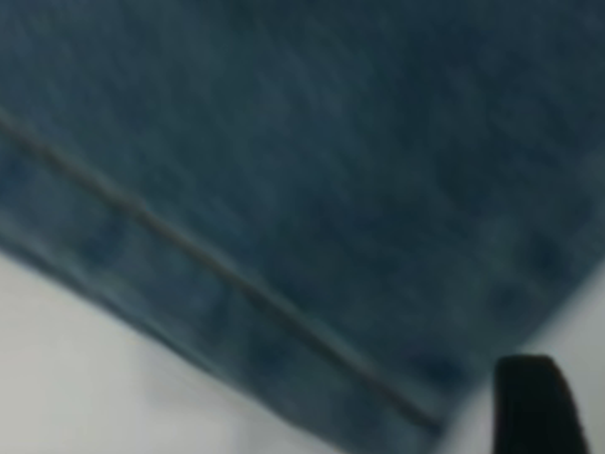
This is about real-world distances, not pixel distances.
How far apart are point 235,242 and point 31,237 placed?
0.030 metres

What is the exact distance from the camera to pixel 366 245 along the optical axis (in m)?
0.160

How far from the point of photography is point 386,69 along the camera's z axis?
0.153 meters

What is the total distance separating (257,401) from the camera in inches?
6.57

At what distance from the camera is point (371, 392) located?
165 mm

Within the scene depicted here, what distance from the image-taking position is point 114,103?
0.151m

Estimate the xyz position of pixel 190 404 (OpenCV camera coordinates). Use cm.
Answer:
(-1.8, 2.9, 16.8)

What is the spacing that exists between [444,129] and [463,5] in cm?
1.9

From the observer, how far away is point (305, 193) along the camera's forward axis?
15.7cm

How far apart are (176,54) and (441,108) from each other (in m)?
0.040

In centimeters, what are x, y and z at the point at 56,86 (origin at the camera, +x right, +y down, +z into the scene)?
(-3.5, -2.0, 15.0)

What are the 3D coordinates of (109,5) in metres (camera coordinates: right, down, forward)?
(-0.027, -0.031, 0.147)

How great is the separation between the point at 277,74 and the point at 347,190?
0.021 meters

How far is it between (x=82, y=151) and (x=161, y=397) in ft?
0.138

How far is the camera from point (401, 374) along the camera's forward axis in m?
0.165

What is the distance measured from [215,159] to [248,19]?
21 mm

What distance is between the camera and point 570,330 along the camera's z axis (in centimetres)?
17.3

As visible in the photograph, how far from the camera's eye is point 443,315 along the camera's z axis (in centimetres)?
16.4
